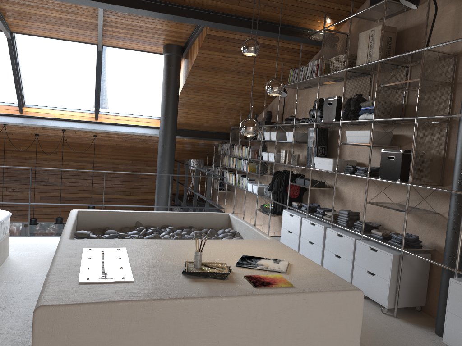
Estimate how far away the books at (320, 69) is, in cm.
521.2
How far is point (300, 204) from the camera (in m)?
5.52
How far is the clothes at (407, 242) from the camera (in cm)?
366.8
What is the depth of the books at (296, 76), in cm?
597.9
